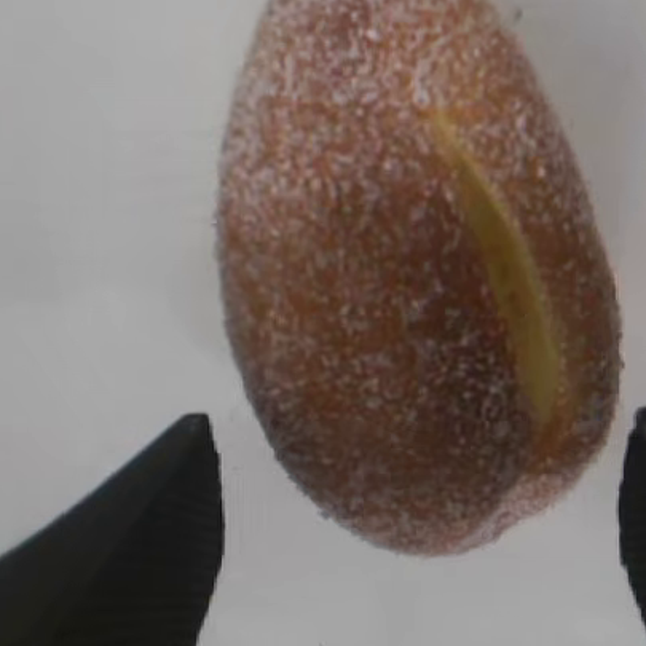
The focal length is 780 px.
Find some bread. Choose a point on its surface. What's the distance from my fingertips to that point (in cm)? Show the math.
Where the fingertips would meet: pixel (416, 435), depth ≈ 12.1 cm
Bread: pixel (418, 291), depth ≈ 10.7 cm
Ahead = object depth - fingertip depth = 10.7 - 12.1 = -1.4 cm
Right of the fingertips ≈ 0.0 cm
Down from the fingertips ≈ -2.3 cm
Distance = sqrt(ahead^2 + right^2 + down^2) = sqrt((-1.4)^2 + 0.0^2 + (-2.3)^2) = 2.7 cm
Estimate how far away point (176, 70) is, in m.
0.157
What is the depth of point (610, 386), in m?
0.122
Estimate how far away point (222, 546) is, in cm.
12.0
